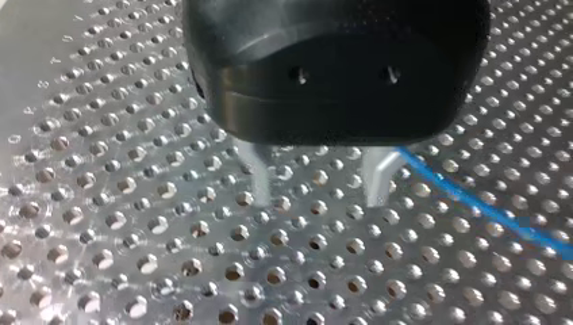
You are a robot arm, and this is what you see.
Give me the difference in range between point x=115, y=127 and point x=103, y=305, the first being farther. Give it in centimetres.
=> 4.8 cm
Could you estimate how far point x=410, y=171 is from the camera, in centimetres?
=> 24.4 cm
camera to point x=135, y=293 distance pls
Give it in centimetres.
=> 18.6 cm
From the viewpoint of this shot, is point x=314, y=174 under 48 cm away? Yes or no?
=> yes
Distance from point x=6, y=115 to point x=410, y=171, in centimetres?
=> 22.9 cm
